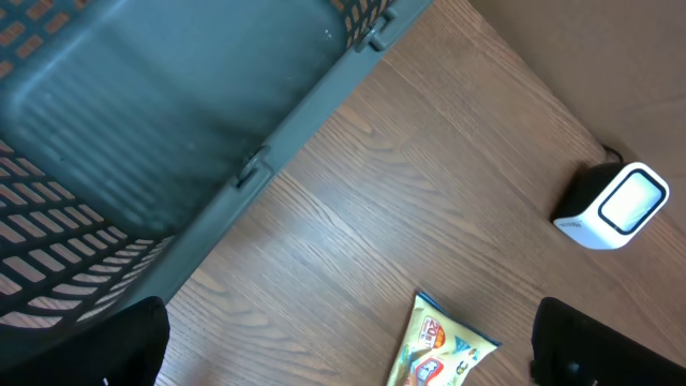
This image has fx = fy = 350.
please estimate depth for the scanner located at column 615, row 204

48.8 cm

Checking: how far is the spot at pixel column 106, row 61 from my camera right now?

38.3 cm

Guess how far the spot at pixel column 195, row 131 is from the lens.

40.3 cm

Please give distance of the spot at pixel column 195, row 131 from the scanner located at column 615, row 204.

57.0 cm

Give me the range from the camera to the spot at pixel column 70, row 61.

37.3 cm

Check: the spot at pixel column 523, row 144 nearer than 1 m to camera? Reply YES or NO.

YES

